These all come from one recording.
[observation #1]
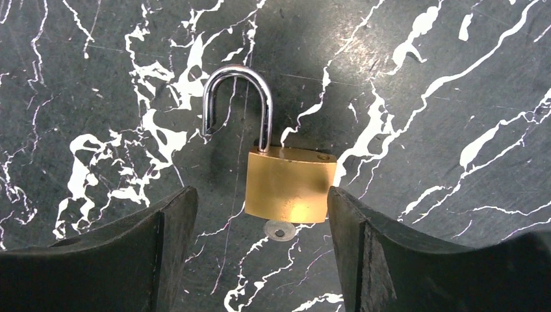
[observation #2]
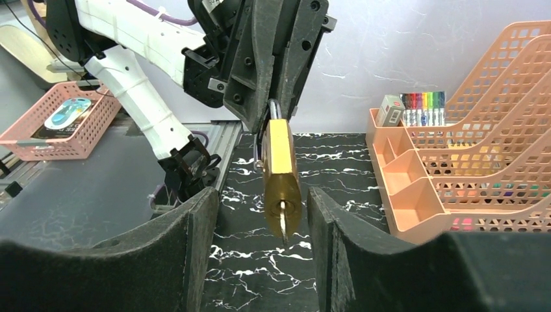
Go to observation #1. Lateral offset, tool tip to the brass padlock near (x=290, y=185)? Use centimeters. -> 1.5 cm to the right
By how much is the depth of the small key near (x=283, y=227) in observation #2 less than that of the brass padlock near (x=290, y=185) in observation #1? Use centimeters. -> 2.6 cm
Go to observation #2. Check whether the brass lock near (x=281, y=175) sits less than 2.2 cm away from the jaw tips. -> no
